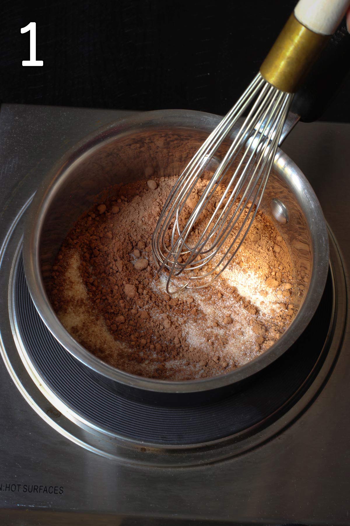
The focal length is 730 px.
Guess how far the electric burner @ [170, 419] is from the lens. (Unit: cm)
37.5 cm
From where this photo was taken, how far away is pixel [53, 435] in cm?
37.6 cm
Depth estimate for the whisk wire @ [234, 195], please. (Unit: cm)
38.7 cm
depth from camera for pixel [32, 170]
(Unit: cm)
43.1 cm
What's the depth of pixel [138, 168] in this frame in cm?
43.0 cm
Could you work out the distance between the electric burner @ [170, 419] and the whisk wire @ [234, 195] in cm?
12.1 cm
